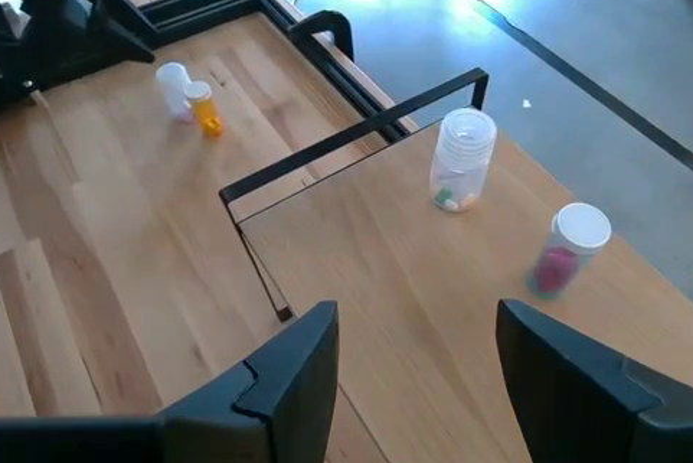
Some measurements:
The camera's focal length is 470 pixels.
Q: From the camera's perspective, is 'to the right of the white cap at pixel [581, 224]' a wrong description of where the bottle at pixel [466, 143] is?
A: Yes.
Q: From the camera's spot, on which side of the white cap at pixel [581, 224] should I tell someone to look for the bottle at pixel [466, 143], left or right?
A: Left.
